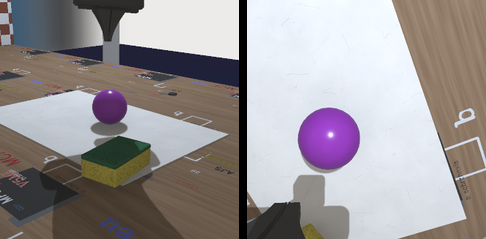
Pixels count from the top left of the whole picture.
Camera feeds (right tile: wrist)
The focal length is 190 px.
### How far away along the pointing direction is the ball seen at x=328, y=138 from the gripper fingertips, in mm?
88

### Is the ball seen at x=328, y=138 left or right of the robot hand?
right

